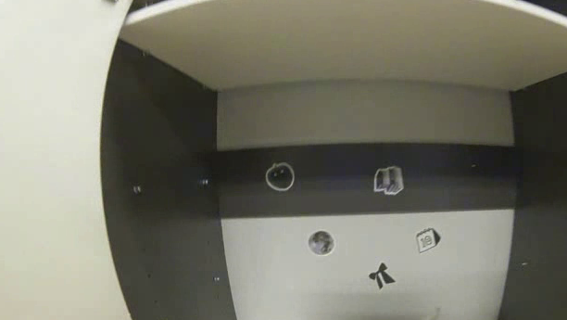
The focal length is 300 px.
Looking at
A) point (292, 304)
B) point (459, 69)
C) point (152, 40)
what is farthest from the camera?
point (292, 304)

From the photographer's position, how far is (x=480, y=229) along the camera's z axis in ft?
1.261

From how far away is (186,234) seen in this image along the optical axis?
33.9 centimetres

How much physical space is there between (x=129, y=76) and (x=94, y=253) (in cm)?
17.2

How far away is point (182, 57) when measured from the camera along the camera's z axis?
1.041 ft

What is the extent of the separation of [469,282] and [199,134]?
49.8 centimetres

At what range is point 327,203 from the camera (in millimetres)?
427

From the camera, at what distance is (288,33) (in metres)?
0.286

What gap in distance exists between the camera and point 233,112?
45.9 centimetres

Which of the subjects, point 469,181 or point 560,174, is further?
point 469,181

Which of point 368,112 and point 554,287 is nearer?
point 554,287

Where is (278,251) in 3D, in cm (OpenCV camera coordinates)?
(-1.1, 15.8, 43.3)

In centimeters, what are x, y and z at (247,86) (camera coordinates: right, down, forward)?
(-6.0, -13.4, 46.1)

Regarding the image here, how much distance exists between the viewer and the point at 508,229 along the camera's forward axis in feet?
1.225

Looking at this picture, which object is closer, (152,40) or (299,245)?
(152,40)

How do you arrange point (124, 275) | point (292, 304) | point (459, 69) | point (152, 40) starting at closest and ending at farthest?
point (124, 275) < point (152, 40) < point (459, 69) < point (292, 304)

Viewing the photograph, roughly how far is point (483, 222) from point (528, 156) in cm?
14.6

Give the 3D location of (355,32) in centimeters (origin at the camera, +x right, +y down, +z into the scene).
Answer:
(6.5, -15.5, 27.9)

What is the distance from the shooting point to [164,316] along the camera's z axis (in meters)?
0.243

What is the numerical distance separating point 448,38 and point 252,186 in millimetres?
347

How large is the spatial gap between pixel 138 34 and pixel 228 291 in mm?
426

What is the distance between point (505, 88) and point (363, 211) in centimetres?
34.1

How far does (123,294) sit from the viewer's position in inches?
7.63
